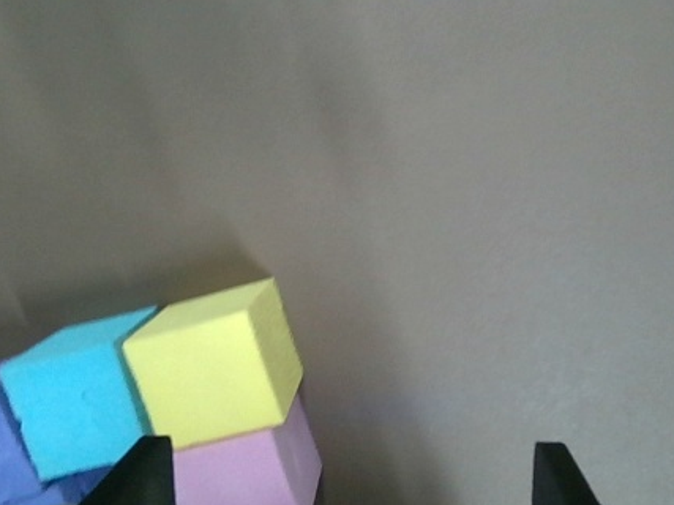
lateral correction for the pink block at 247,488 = Left.
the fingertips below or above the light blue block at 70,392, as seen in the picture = Below.
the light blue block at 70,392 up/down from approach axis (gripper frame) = Down 2.1 cm.
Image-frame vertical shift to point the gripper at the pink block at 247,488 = Down.
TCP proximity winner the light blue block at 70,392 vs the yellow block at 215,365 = The yellow block.
